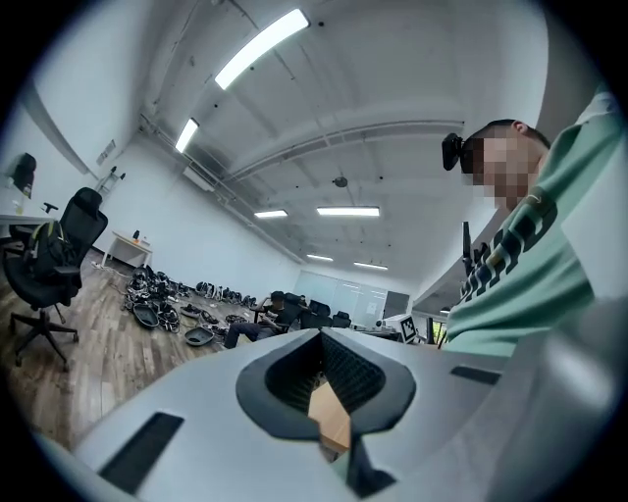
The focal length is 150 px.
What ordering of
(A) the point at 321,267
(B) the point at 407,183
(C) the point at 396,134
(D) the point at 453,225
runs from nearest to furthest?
1. (C) the point at 396,134
2. (D) the point at 453,225
3. (B) the point at 407,183
4. (A) the point at 321,267

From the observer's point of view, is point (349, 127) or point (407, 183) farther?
point (407, 183)

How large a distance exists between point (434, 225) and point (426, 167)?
1847 millimetres

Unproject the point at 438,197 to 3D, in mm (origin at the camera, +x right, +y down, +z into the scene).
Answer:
(2466, -1153, 2425)

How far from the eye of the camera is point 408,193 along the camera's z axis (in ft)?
8.80

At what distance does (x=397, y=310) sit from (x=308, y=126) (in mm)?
6157

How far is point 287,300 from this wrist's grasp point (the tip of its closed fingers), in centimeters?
244.8

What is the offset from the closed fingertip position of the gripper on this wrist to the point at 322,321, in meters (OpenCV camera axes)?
(0.061, 0.848, 1.771)

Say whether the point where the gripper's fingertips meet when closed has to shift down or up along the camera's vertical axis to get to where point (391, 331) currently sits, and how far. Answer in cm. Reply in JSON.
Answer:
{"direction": "down", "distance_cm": 14.3}

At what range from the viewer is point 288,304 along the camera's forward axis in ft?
7.60

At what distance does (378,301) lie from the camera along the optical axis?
5408 millimetres

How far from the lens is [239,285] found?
5.05m

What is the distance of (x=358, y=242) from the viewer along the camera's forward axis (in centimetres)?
576.2

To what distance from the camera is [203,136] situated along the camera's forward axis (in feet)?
7.58

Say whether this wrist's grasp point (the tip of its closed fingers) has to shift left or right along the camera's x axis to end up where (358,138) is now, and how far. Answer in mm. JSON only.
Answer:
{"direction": "right", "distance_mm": 610}

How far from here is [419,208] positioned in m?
2.93

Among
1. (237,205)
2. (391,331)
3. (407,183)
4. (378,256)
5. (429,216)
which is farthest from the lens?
(378,256)

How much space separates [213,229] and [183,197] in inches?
51.81

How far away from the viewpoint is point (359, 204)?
11.918 ft

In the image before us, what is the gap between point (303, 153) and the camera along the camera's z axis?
2.39 m

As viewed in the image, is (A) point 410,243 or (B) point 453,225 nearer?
(B) point 453,225

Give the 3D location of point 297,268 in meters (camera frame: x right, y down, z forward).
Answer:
(-0.970, 0.720, 7.364)

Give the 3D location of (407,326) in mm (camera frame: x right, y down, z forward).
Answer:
(234, 187, 327)

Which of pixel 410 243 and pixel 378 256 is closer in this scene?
pixel 410 243

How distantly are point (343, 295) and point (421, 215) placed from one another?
13.422 feet

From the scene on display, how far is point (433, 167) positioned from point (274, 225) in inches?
204.67

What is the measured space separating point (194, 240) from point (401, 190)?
5520 millimetres
